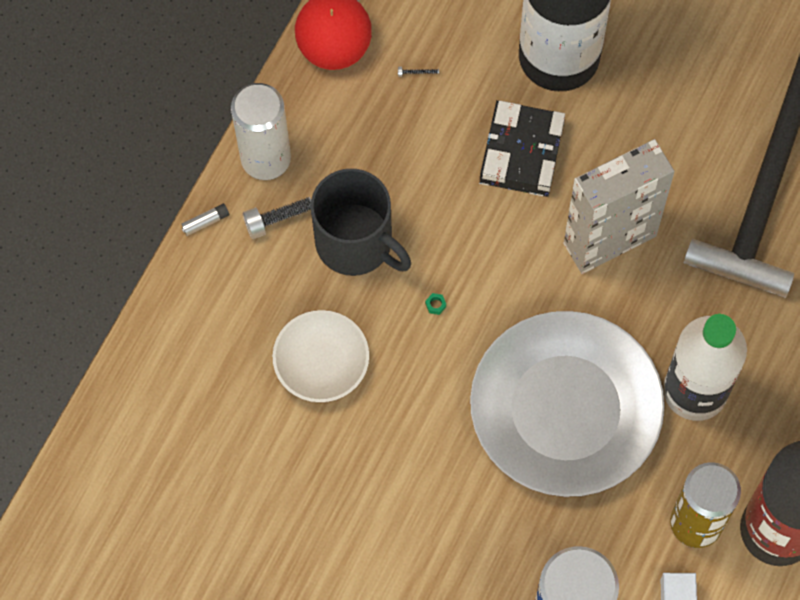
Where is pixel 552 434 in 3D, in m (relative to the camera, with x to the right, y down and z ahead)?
(0.153, 0.135, 2.216)

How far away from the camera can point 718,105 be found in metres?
2.341

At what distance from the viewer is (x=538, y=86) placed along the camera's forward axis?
7.711 feet

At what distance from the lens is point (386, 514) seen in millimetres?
2194

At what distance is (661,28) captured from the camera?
237.2cm

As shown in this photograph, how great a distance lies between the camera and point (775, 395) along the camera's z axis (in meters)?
2.233

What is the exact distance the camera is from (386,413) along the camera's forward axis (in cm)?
222.9

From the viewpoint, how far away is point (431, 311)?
2.257 m

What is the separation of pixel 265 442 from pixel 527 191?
0.381 meters

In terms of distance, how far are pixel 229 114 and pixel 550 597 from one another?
47.68 inches

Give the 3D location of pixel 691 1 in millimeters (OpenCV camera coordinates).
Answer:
(315, -323, 2383)

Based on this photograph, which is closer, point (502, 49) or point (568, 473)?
point (568, 473)

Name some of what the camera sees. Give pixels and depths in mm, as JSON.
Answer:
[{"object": "can", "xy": [261, 131], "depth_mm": 2195}, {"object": "bolt", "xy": [272, 216], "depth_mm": 2281}]

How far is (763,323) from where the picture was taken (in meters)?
2.259

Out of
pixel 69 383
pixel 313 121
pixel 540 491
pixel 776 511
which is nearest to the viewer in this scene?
pixel 776 511

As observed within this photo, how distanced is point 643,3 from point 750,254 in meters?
0.316

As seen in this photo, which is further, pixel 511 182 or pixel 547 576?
pixel 511 182

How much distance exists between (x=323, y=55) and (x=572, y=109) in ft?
0.889
